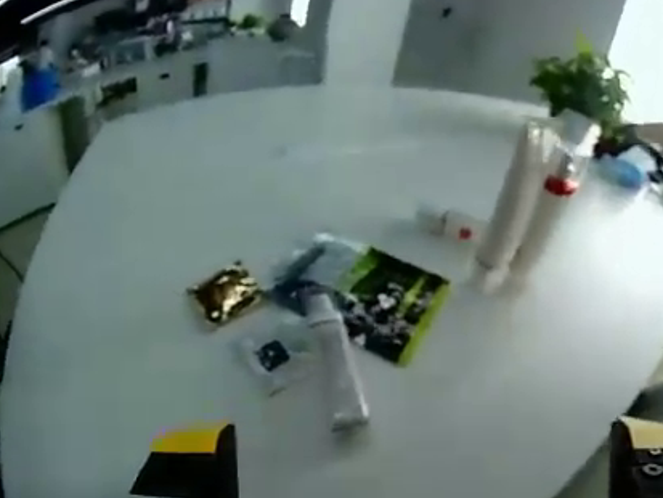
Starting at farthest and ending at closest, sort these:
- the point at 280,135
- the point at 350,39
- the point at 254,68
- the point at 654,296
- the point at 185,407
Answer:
the point at 350,39, the point at 254,68, the point at 280,135, the point at 654,296, the point at 185,407

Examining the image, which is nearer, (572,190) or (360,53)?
(572,190)

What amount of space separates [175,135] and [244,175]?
30.1cm

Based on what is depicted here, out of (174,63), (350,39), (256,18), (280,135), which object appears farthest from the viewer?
(256,18)

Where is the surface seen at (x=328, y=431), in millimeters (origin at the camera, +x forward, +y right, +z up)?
(212, -7, -124)

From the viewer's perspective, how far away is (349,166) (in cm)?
54.0

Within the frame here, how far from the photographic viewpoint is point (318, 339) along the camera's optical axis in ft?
0.790

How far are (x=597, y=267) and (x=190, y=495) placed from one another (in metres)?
0.505

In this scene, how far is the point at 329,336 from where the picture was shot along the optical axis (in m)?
0.240

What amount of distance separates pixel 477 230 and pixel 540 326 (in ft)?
0.453

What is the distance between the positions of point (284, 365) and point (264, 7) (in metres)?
5.193

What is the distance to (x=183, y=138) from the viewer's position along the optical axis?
64.2 cm

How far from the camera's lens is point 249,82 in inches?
43.39

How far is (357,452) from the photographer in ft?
0.652

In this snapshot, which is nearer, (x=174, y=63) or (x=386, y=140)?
(x=386, y=140)

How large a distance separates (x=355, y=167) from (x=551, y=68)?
0.789 m

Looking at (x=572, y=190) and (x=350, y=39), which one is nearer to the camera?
(x=572, y=190)

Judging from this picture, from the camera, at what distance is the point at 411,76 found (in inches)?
117.75

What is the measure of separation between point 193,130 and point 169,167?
19.1 centimetres

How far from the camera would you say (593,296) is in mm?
319

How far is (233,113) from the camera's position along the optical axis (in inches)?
30.56

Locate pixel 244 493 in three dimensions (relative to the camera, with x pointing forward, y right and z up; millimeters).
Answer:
(173, -66, -151)

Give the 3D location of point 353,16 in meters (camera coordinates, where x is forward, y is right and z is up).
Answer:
(2.251, 0.057, 1.835)
